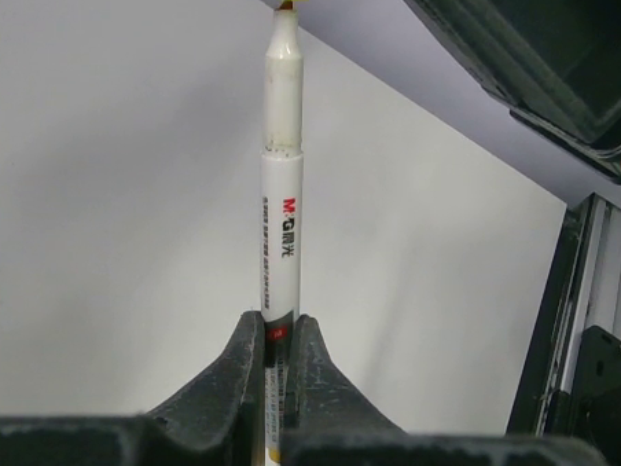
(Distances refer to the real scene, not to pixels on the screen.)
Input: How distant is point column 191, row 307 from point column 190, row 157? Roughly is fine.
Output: Estimated: 14 cm.
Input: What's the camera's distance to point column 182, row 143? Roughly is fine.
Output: 45 cm, roughly.
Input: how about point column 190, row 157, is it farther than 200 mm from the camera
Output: Yep.
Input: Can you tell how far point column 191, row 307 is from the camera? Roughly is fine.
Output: Close to 36 cm.
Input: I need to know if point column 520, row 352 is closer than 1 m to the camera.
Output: Yep.
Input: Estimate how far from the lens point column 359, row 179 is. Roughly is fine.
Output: Close to 49 cm.
